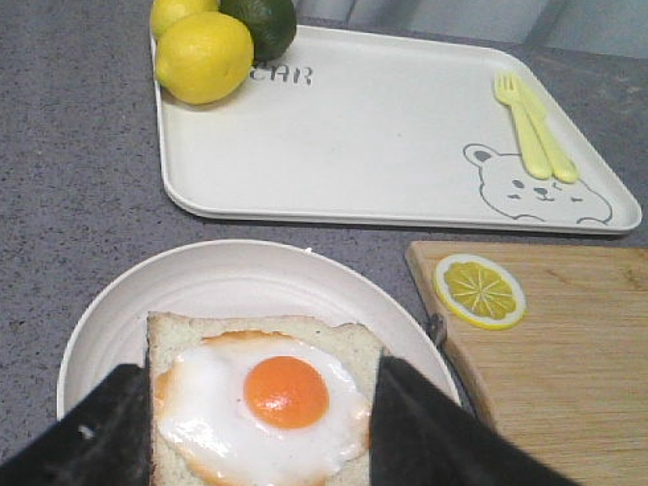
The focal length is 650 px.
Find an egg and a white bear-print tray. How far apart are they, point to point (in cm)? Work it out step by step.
Egg: at (265, 415), depth ≈ 30.7 cm
White bear-print tray: at (361, 127), depth ≈ 54.3 cm
Gap across the image ≈ 19.8 cm
Depth gap = 54.3 - 30.7 = 23.6 cm
Straight-line distance = √(gap across the image² + depth gap²) = √(19.8² + 23.6²) = 30.8 cm
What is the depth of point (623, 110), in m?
0.667
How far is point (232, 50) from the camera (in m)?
0.487
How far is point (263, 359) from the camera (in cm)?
32.9
